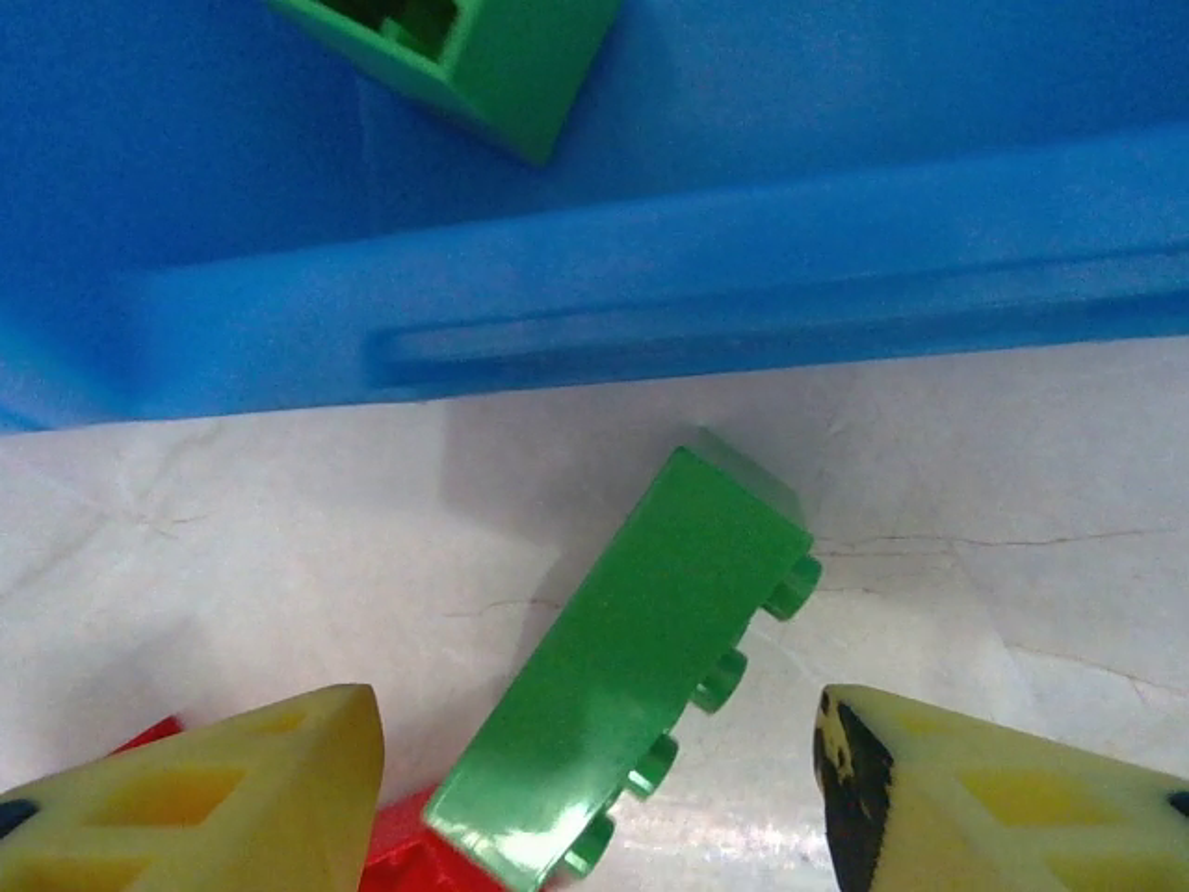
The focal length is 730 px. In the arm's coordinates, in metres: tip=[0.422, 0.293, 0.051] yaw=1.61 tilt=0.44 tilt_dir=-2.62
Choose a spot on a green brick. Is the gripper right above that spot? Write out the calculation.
Green brick: at (632, 707)
Spot straight below the gripper: (597, 723)
Error right in the picture ≈ 0.005 m
Error up in the picture ≈ 0.003 m
Picture right, in the arm's axes = (cos(yaw), sin(yaw)) = (cos(1.61), sin(1.61)) = (-0.039, 0.999)
Picture up, in the arm's axes = (-sin(yaw), cos(yaw)) = (-0.999, -0.039)
Move = error right * picture right + error up * picture up = 0.005 * (-0.039, 0.999) + 0.003 * (-0.999, -0.039) = (-0.003, 0.005) m
New position = tip + move = (0.422, 0.293) + (-0.003, 0.005) = (0.419, 0.298) m
Length of the move = sqrt((-0.003)^2 + 0.005^2) = 0.006 m
Lined up (within 0.02 m)? 0.006 < 0.02, so yes
